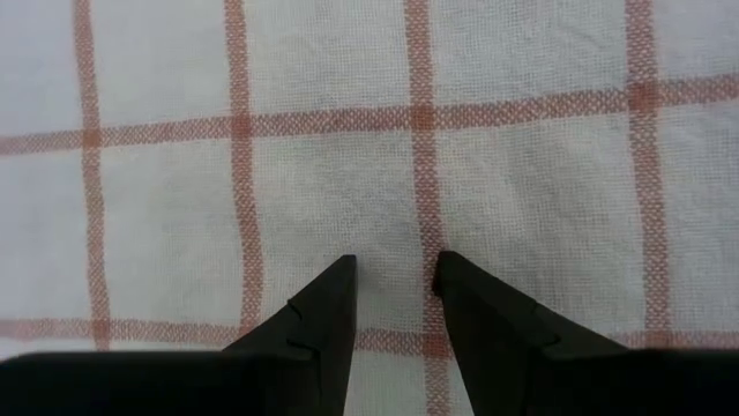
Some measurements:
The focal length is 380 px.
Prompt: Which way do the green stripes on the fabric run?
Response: The stripes on the fabric are reddish, not green, and they run in two crossing directions.

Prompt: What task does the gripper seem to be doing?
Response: It seems to be reaching down toward a checked cloth, perhaps to grasp or handle it.

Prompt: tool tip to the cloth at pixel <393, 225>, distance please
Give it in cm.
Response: 1.5 centimeters from the fingertips.

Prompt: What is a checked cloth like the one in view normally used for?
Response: Drying dishes or covering a table

